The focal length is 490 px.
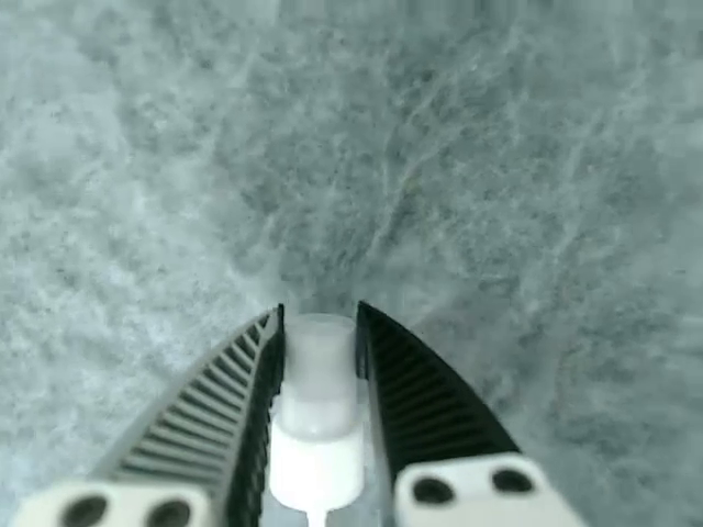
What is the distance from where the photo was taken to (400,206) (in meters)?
0.12

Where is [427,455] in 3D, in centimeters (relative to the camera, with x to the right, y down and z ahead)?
(1.3, 3.2, 8.4)

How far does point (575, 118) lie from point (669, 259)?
0.04 meters

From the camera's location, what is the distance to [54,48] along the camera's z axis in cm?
11.7

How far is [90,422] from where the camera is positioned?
146 mm

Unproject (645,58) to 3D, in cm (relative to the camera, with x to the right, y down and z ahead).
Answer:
(6.6, -4.7, 11.1)

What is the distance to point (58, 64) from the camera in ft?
0.39

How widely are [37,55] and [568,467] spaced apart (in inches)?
6.94

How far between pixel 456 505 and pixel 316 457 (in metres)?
0.06

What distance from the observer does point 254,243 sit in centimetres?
12.7

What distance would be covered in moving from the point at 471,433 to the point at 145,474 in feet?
0.18

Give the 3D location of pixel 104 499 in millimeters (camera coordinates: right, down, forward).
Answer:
(-35, 33, 71)

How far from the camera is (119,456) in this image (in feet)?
0.27

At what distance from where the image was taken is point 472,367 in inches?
5.32

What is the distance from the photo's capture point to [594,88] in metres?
0.11

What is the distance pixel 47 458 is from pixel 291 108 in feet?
0.42

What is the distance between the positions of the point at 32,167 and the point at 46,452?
8.6 centimetres

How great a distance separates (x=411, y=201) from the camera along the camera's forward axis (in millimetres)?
123
